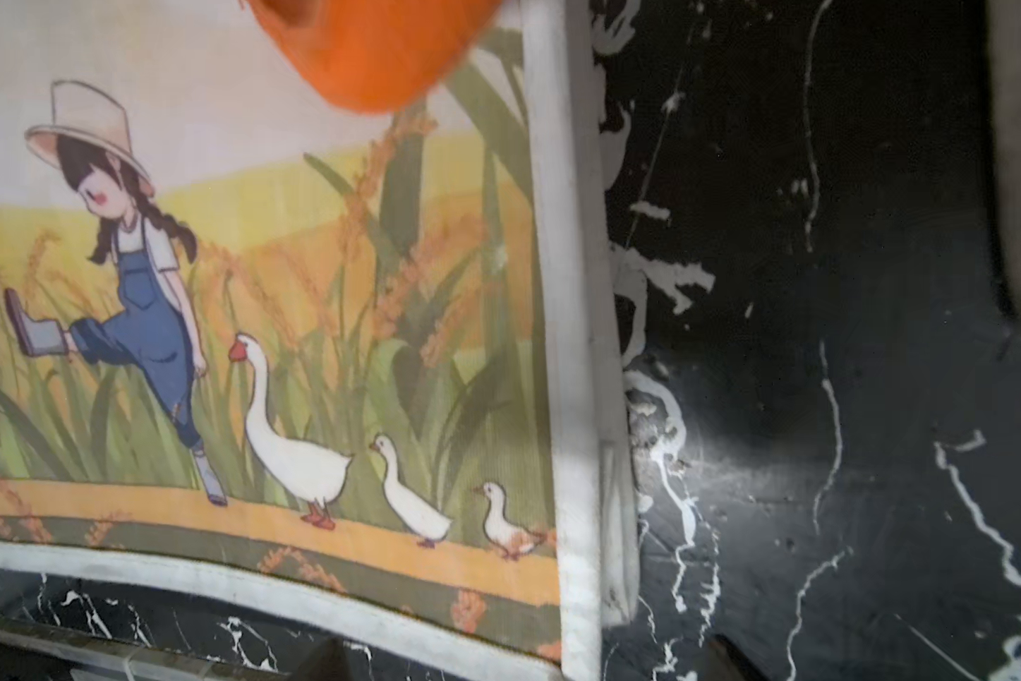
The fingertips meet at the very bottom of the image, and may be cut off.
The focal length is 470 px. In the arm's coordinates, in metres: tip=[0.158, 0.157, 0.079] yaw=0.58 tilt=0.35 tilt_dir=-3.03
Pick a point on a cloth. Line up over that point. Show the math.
Cloth: pixel (144, 336)
Spot straight below the gripper: (575, 536)
Offset right in the image ≈ -0.162 m
Offset up in the image ≈ 0.041 m
Image right, in the arm's axes = (cos(yaw), sin(yaw)) = (cos(0.58), sin(0.58)) = (0.836, 0.548)
Image up, in the arm's axes = (-sin(yaw), cos(yaw)) = (-0.548, 0.836)
Move = offset right × image right + offset up × image up = -0.162 × (0.836, 0.548) + 0.041 × (-0.548, 0.836) = (-0.158, -0.055) m
Goal = tip + move = (0.158, 0.157) + (-0.158, -0.055) = (0.000, 0.102) m
Distance to move = √((-0.158)² + (-0.055)²) = 0.167 m
Lined up before the move (within 0.02 m)? 0.167 ≥ 0.02, so no
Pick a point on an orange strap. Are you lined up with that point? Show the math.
Orange strap: pixel (374, 25)
Spot straight below the gripper: (575, 536)
Offset right in the image ≈ -0.050 m
Offset up in the image ≈ 0.117 m
Image right, in the arm's axes = (cos(yaw), sin(yaw)) = (cos(0.58), sin(0.58)) = (0.836, 0.548)
Image up, in the arm's axes = (-sin(yaw), cos(yaw)) = (-0.548, 0.836)
Move = offset right × image right + offset up × image up = -0.050 × (0.836, 0.548) + 0.117 × (-0.548, 0.836) = (-0.106, 0.070) m
Goal = tip + move = (0.158, 0.157) + (-0.106, 0.070) = (0.052, 0.227) m
Distance to move = √((-0.106)² + 0.070²) = 0.127 m
Lined up (within 0.02 m)? 0.127 ≥ 0.02, so no
